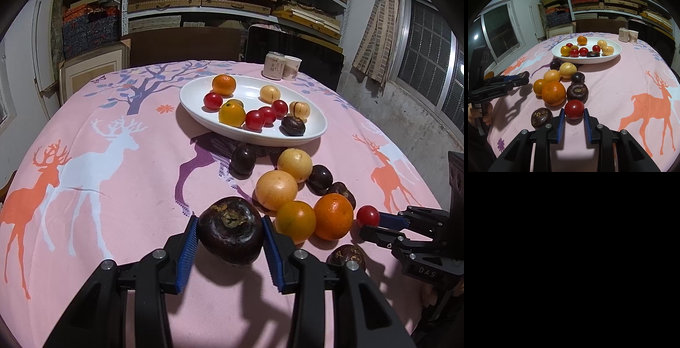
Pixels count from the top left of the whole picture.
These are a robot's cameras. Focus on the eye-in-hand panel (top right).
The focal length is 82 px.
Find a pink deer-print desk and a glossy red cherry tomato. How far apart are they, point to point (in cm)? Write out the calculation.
Pink deer-print desk: at (627, 79), depth ≈ 16.8 cm
Glossy red cherry tomato: at (574, 109), depth ≈ 11.0 cm
Gap across the image ≈ 13.8 cm
Depth gap = 16.8 - 11.0 = 5.8 cm
Distance = sqrt(gap across the image^2 + depth gap^2) = sqrt(13.8^2 + 5.8^2) = 15.0 cm
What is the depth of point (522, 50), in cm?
109.7
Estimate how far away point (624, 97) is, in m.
0.138
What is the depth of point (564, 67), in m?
0.179
